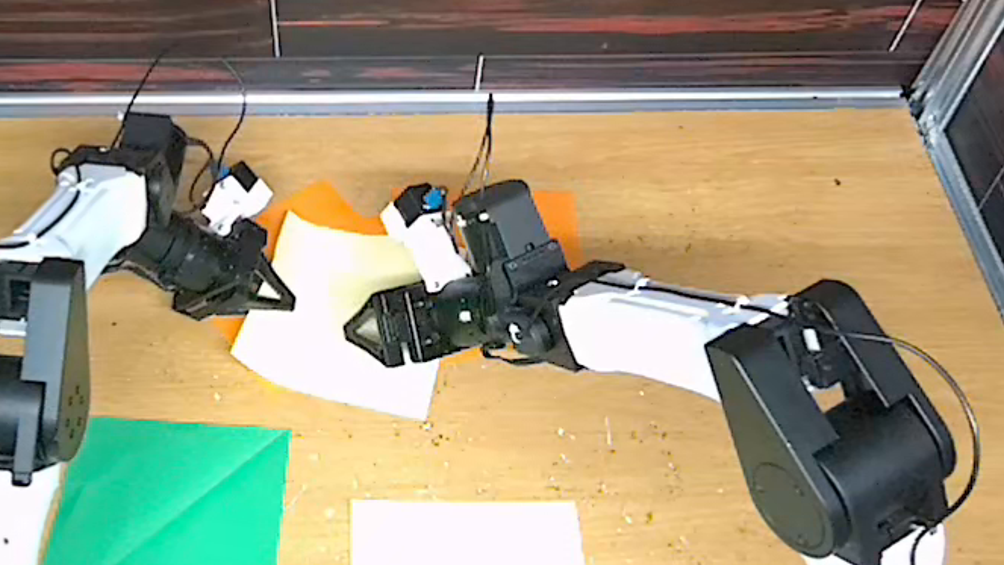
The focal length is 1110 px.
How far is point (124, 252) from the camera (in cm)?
84.4
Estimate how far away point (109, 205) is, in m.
0.80
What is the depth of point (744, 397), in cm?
58.4
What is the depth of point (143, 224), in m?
0.86
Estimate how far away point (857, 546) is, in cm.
57.9
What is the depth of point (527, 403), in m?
1.00
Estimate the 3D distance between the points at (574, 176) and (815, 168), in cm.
25.7
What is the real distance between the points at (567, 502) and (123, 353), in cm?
42.3
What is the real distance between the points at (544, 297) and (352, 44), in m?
0.50
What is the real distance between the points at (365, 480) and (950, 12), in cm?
79.6
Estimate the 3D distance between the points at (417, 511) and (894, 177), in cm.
64.1
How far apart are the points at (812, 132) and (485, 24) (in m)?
0.38
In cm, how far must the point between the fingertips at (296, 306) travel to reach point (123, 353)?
16.7
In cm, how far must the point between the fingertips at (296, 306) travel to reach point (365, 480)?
18.8
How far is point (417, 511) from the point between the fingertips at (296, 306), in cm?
23.0
